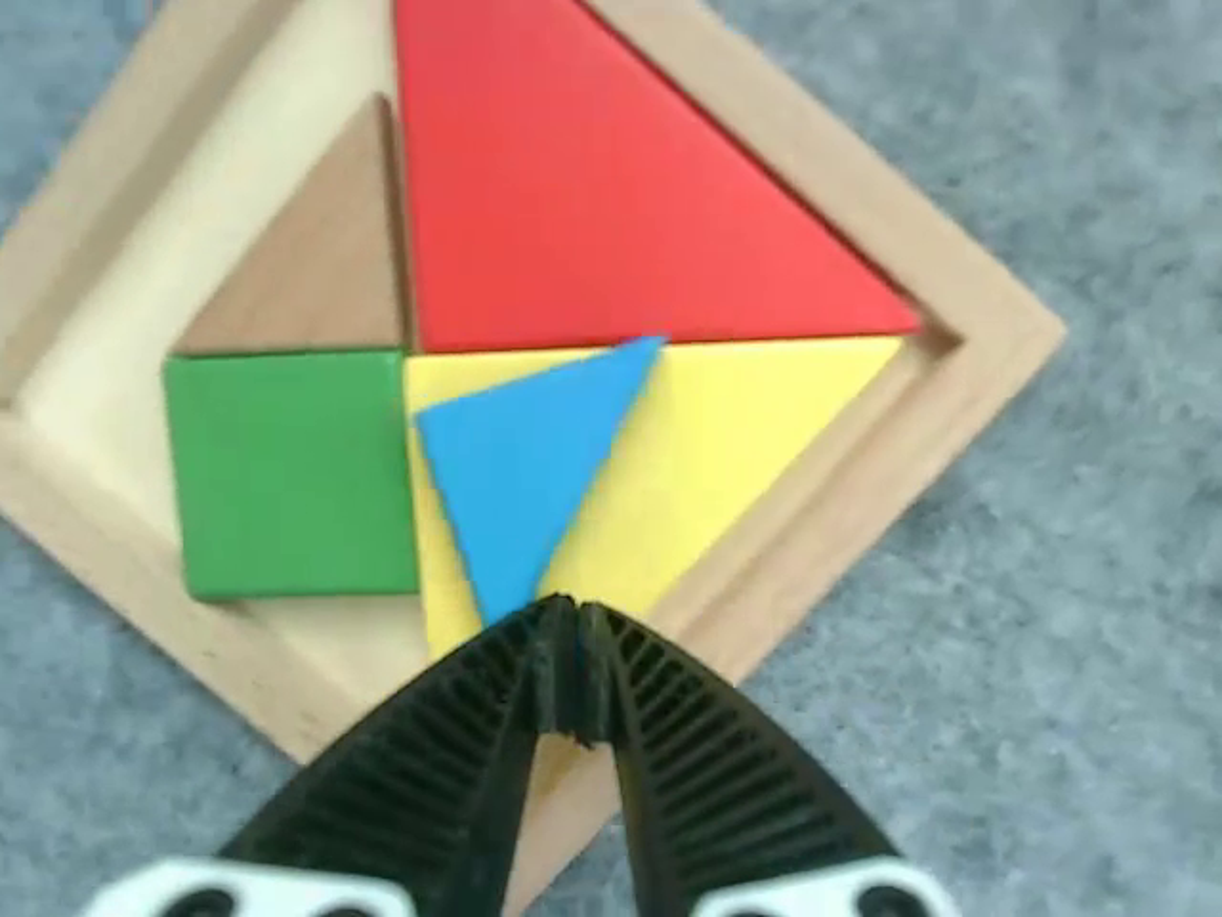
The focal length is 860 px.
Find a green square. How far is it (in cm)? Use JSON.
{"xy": [289, 469], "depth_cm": 12.0}
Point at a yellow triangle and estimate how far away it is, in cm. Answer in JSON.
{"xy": [764, 423], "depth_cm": 11.6}
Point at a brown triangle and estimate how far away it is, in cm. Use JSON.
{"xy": [316, 258], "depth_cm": 11.8}
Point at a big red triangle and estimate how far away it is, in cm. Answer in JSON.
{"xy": [594, 182], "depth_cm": 11.3}
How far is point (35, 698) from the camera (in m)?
0.139
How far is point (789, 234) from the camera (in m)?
0.112
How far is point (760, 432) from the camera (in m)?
0.116
